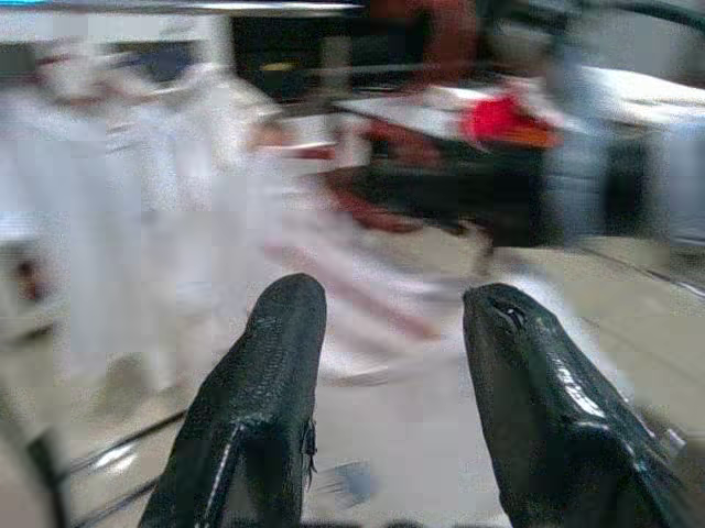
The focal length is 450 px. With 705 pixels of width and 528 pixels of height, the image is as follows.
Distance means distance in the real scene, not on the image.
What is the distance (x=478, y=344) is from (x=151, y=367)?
876mm

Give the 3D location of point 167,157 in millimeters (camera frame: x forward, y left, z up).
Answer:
(649, 274, 150)

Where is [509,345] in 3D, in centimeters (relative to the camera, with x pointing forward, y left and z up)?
(7.6, -2.6, -1.4)

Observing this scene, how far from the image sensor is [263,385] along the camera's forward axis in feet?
0.21

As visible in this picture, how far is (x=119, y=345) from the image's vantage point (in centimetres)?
82.3

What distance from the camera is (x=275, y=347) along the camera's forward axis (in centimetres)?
7.0

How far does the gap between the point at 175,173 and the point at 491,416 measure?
66.2 centimetres

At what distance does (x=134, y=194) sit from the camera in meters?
0.67

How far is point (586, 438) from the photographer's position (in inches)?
2.37

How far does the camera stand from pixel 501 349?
79 mm

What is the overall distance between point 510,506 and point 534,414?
0.02 meters

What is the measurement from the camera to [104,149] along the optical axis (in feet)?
2.08

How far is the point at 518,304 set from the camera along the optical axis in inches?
3.19

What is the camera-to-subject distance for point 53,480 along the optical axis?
3.009 ft

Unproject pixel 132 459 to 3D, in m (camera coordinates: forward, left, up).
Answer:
(0.965, 0.485, -0.427)
